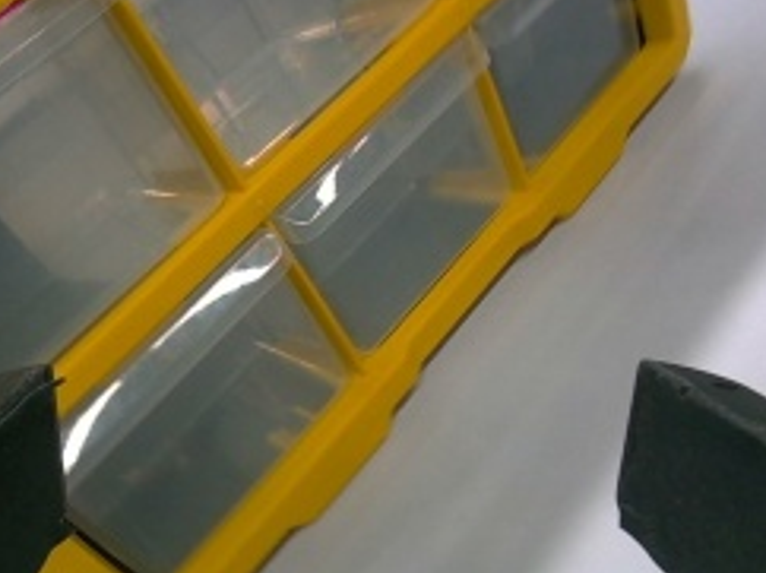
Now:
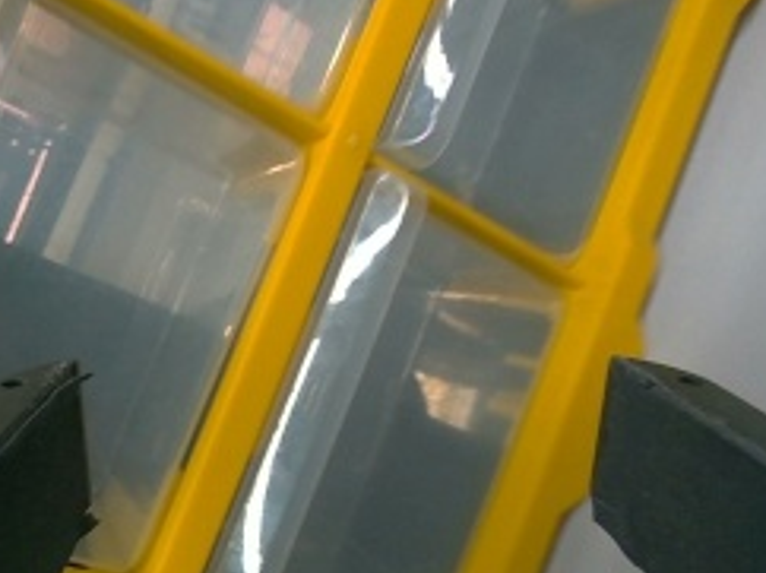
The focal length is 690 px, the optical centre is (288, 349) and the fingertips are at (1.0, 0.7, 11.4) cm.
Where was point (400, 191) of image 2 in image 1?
[276, 250]
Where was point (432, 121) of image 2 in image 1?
[314, 216]
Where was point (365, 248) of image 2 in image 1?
[238, 276]
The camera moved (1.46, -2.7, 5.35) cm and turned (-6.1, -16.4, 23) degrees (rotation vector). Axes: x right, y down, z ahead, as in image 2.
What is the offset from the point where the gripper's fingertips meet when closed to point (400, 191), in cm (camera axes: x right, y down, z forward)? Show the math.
In image 1: (276, 250)
Lens distortion: small
Corrected for the turn = (276, 250) rotated by (6.1, 16.4, -23) degrees = (419, 144)
Parallax in y = 144 - 191 = -47 px
Pixels from centre = 144 - 349 = -205 px
Depth = (focal length · move down - pixels from centre · move ahead) / parallax = (690 · (-2.7) - (-205) · 5.35) / (-47) = (-1863 - (-1096.75)) / (-47) = -766.25 / (-47) = 16.3 cm
Right of the camera = (x - centre x) · depth / focal length = (400 - 288) · 16.3 / 690 = 2.6 cm
Down from the camera = (y - centre y) · depth / focal length = (191 - 349) · 16.3 / 690 = -3.7 cm
Offset = (right, down, depth) - fingertips = (2.6, -3.7, 16.3) - (1.0, 0.7, 11.4) = (1.6, -4.4, 4.9) cm
Between the fingers? no
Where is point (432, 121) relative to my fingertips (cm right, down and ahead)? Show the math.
In image 1: (314, 216)
Lens distortion: small
Corrected for the turn = (314, 216) rotated by (6.1, 16.4, -23) degrees = (443, 92)
Parallax in y = 92 - 121 = -29 px
Pixels from centre = 92 - 349 = -257 px
Depth = (focal length · move down - pixels from centre · move ahead) / parallax = (690 · (-2.7) - (-257) · 5.35) / (-29) = (-1863 - (-1374.95)) / (-29) = -488.05 / (-29) = 16.8 cm
Right of the camera = (x - centre x) · depth / focal length = (432 - 288) · 16.8 / 690 = 3.5 cm
Down from the camera = (y - centre y) · depth / focal length = (121 - 349) · 16.8 / 690 = -5.6 cm
Offset = (right, down, depth) - fingertips = (3.5, -5.6, 16.8) - (1.0, 0.7, 11.4) = (2.5, -6.3, 5.4) cm
Between the fingers? no
